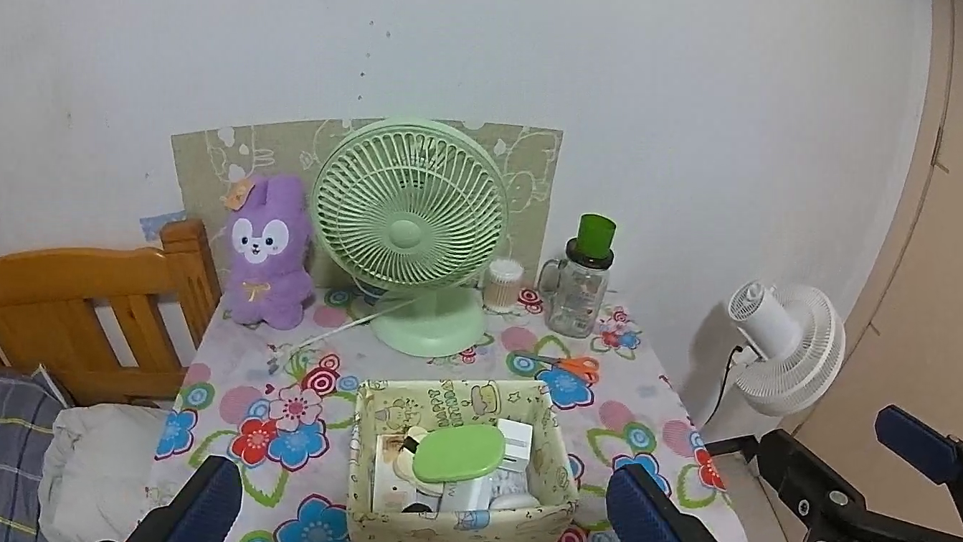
farther target (the green fan @ (409, 199), the white fan @ (792, 329)): the white fan
measured distance the green fan @ (409, 199) to the white pillow @ (99, 455): 0.563 m
the green fan @ (409, 199) - width: 0.211 m
